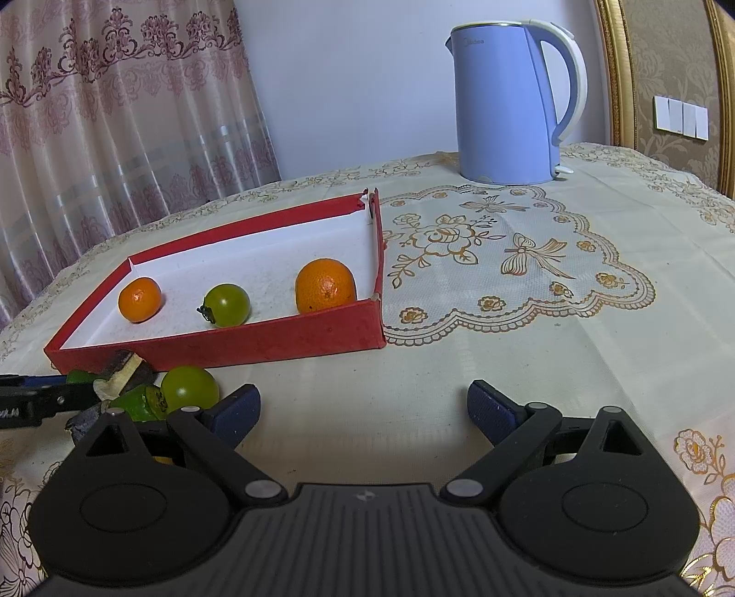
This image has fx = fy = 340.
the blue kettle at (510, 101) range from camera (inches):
13.7
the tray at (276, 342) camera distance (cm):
19.2
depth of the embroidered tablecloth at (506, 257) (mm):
252
